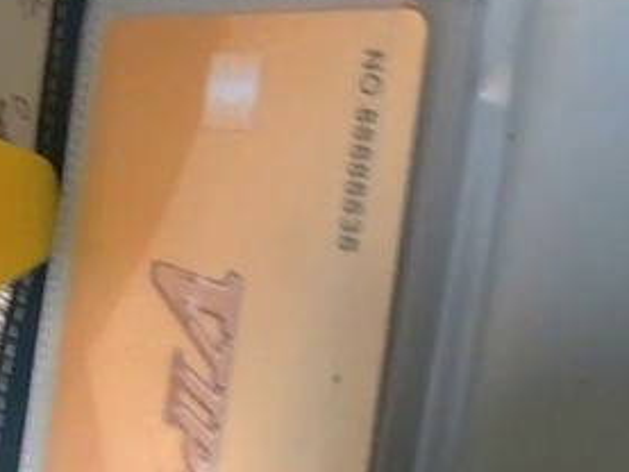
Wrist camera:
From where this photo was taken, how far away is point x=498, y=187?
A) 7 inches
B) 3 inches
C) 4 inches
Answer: C
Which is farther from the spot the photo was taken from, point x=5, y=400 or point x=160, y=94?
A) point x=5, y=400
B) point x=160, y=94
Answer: A
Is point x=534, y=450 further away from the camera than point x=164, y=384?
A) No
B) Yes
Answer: A
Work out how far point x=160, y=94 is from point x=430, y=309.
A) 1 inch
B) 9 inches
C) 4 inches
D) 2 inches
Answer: D
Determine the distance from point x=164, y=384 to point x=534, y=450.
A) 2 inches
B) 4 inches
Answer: A
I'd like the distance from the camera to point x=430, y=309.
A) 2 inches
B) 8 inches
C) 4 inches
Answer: C
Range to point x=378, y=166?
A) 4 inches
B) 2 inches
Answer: A
